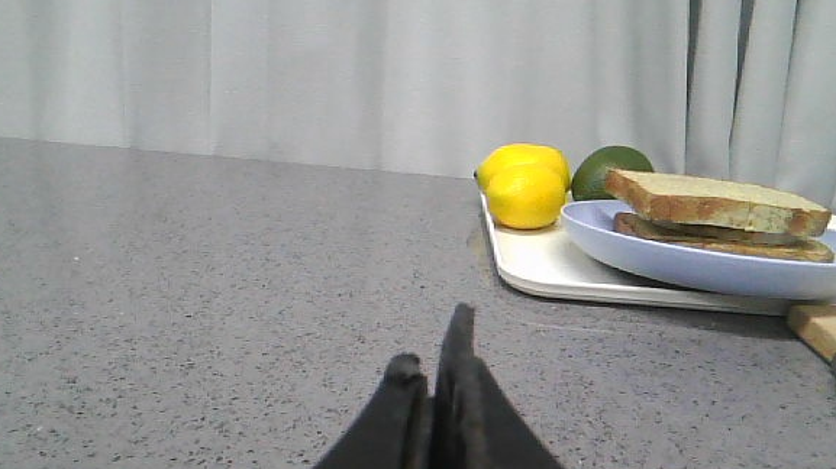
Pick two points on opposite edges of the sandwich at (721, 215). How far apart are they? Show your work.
Actual size ~ 13.2 cm
Edge pixels: (629, 204), (824, 228)
Size in pixels = sqrt((824 - 629)**2 + (228 - 204)**2) = 196 px
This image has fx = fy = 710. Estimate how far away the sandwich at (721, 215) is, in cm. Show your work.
Distance from the camera = focal length * actual size / size in pixels = 710 * 13.2 / 196 = 47.8 cm
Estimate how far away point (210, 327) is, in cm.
38.3
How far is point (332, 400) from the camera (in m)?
0.32
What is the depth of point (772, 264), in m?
0.41
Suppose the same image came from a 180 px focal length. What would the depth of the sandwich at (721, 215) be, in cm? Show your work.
Distance from the camera = focal length * actual size / size in pixels = 180 * 13.2 / 196 = 12.1 cm
